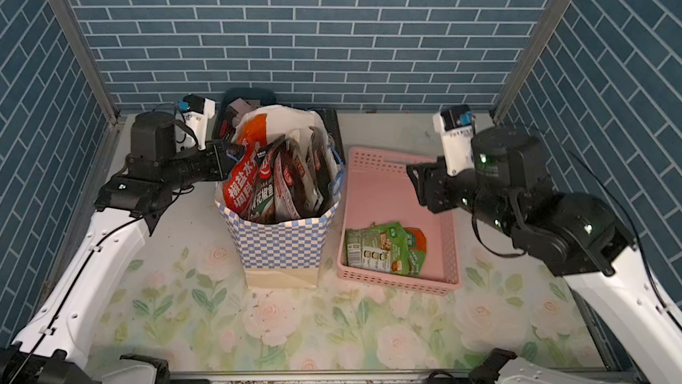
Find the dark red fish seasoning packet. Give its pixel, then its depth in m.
(322, 169), 0.798 m
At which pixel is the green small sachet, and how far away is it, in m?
(394, 247), 0.907 m
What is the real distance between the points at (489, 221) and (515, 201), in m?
0.06
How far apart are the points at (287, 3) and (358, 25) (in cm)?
19.4
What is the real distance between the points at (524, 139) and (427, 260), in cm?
55.8
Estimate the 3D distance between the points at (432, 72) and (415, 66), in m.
0.06
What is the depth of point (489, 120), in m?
1.24
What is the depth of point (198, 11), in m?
1.02
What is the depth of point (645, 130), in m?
0.76
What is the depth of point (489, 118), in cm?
125.3
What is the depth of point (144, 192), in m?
0.54
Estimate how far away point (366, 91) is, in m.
1.22
